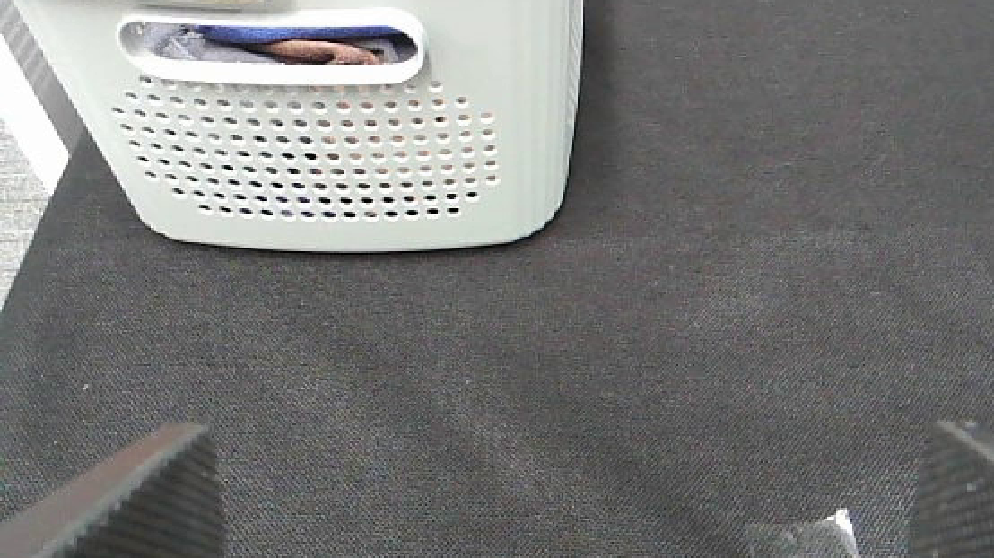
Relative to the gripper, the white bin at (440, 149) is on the left.
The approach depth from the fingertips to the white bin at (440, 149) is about 30.0 cm.
